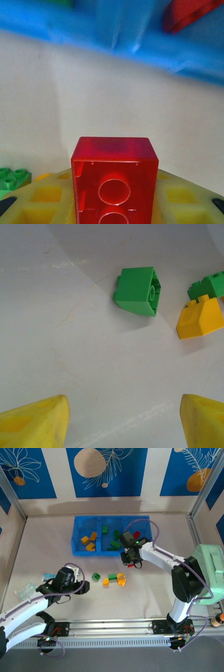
What is the true 3D distance from the yellow sloped brick seen at (200,320) to the spot at pixel (185,427)? Answer in a sentence.
=> A string stretched from the yellow sloped brick seen at (200,320) to the spot at pixel (185,427) would measure 10.1 centimeters.
What is the true 3D distance from the green flat brick seen at (217,282) to the spot at pixel (91,304)? Answer in a sentence.
=> A string stretched from the green flat brick seen at (217,282) to the spot at pixel (91,304) would measure 12.2 centimeters.
What is the true 3D distance from the table seen at (42,317) to the green cube seen at (136,291)? Answer in a sentence.
=> A string stretched from the table seen at (42,317) to the green cube seen at (136,291) would measure 7.6 centimeters.
What is the true 3D distance from the spot at pixel (204,326) to the spot at pixel (211,246)? Answer in a sentence.
=> A string stretched from the spot at pixel (204,326) to the spot at pixel (211,246) would measure 12.7 centimeters.
What is the true 3D distance from the spot at pixel (39,384) to the spot at pixel (8,271)? Answer in a sentence.
=> A string stretched from the spot at pixel (39,384) to the spot at pixel (8,271) would measure 8.7 centimeters.
